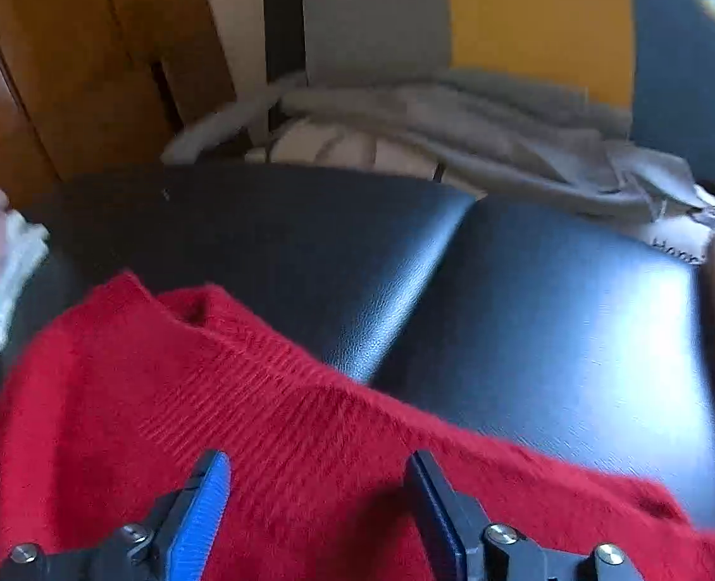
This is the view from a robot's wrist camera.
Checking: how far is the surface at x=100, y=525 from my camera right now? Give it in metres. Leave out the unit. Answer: 0.112
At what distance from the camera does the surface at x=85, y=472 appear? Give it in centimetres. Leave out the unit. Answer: 13.1
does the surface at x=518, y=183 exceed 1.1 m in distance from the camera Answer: No
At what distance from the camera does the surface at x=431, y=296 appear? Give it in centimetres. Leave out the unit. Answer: 23.7
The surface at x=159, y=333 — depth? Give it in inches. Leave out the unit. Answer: 7.7
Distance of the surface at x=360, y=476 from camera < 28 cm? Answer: Yes
